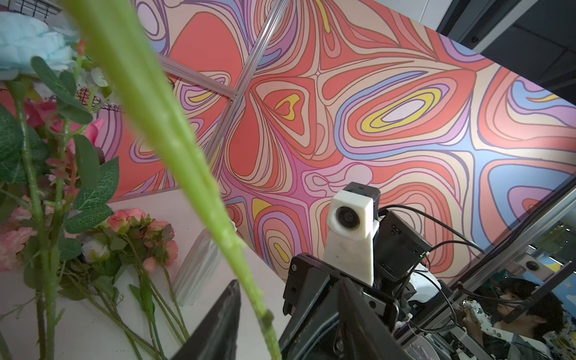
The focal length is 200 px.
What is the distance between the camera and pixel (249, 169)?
Looks like 34.3 inches.
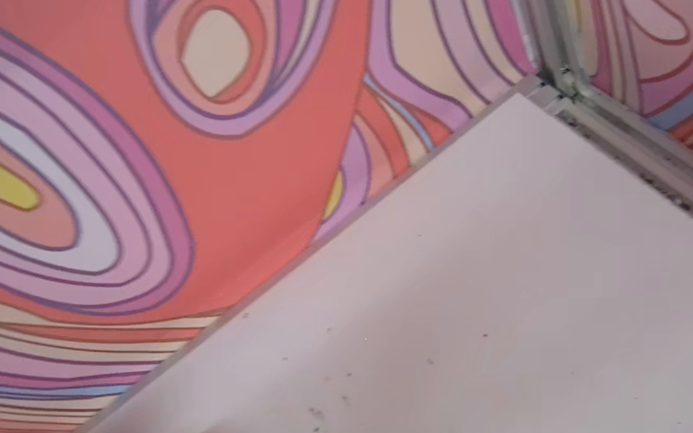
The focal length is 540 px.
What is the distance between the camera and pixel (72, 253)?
Looks like 20.2 inches.
